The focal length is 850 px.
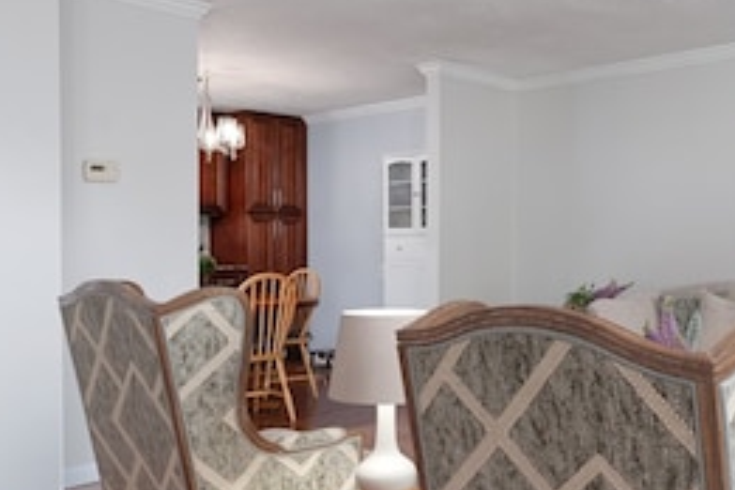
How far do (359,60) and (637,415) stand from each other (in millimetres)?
5167

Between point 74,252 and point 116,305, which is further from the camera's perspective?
point 74,252

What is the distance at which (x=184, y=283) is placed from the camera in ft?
15.1

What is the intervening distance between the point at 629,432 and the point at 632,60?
5101mm

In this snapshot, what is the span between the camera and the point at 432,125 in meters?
5.94

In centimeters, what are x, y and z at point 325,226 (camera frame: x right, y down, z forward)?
(-37, -18, 866)

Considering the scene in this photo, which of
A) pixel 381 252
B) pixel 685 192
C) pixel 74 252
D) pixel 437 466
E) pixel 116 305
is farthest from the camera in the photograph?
pixel 381 252

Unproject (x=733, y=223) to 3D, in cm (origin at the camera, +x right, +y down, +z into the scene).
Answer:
(236, -14, 514)

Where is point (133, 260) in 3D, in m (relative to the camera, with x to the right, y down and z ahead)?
(-1.12, 0.08, 4.42)

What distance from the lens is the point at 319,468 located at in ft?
8.24

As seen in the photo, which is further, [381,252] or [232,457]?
[381,252]

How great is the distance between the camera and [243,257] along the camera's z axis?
329 inches

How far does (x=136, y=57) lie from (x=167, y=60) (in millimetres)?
162

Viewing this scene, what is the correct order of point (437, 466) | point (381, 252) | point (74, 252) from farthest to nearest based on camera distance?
point (381, 252) → point (74, 252) → point (437, 466)

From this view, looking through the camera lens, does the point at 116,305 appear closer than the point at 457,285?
Yes

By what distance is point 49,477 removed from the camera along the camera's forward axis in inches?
151

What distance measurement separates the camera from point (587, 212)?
19.9ft

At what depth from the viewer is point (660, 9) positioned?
4.44 m

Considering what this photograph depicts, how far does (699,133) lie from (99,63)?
3.58 meters

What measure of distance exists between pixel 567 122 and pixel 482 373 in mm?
5261

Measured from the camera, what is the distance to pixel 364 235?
821 cm

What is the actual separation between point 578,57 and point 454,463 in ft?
15.7

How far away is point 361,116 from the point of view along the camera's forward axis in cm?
813
